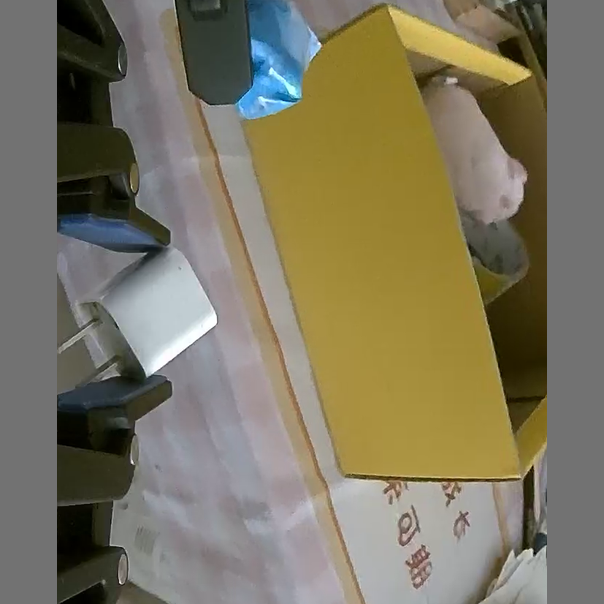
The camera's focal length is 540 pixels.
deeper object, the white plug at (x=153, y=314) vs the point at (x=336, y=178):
the point at (x=336, y=178)
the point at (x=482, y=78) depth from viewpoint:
36 centimeters
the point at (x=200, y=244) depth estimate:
28 centimeters
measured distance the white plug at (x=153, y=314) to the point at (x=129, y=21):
24 centimeters
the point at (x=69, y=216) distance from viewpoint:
9 centimeters
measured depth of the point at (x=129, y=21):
28 centimeters
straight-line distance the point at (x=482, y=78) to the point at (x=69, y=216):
36 centimeters
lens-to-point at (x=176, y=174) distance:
28 centimeters
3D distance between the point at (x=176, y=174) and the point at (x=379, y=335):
13 centimeters
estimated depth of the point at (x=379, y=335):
28 centimeters
